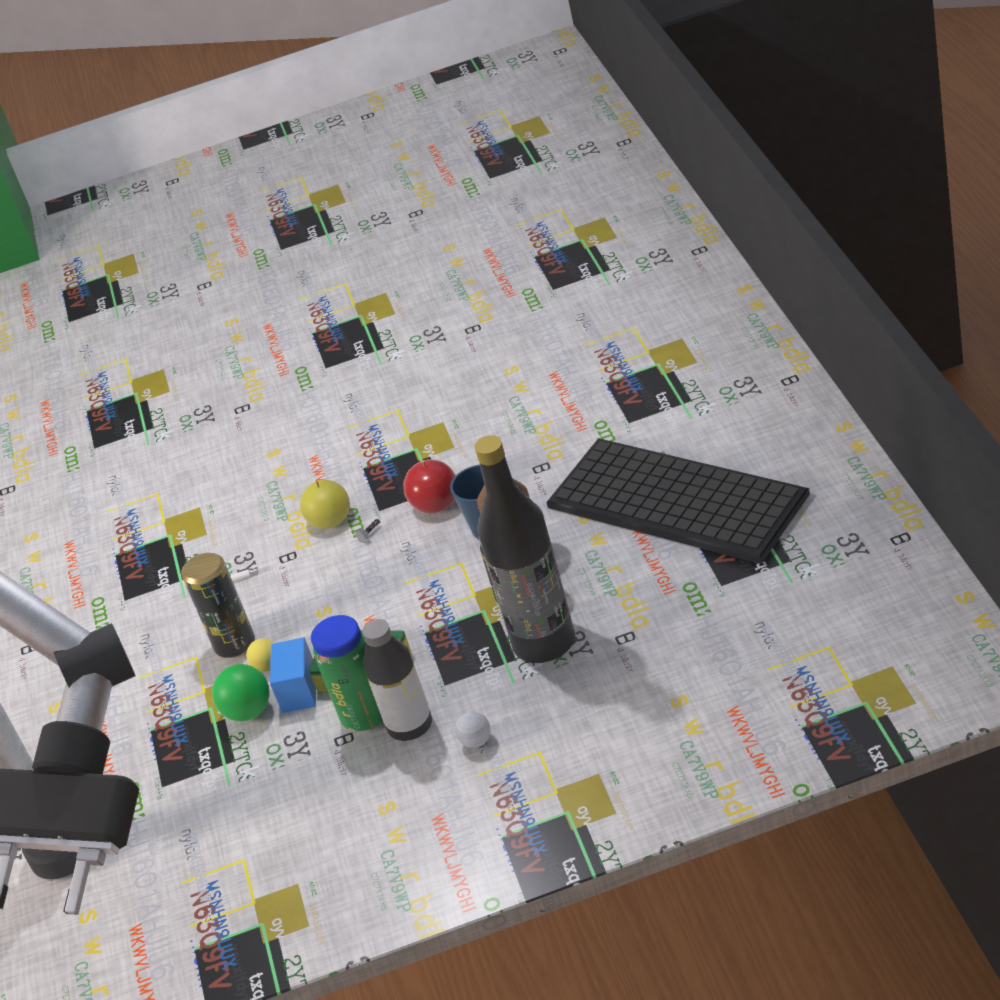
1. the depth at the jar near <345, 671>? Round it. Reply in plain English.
2.3 m from the camera.
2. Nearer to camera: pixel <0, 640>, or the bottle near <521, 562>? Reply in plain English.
The bottle near <521, 562>, I think.
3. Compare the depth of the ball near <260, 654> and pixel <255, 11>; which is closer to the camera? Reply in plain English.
The ball near <260, 654> is nearer.
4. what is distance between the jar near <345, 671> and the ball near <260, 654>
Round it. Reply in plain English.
That's roughly 0.2 m.
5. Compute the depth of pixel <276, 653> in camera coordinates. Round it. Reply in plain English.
The depth is 2.4 m.
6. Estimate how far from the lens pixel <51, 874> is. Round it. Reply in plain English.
About 2.2 m from the camera.
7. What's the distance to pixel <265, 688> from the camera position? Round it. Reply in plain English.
It's 2.4 m away.
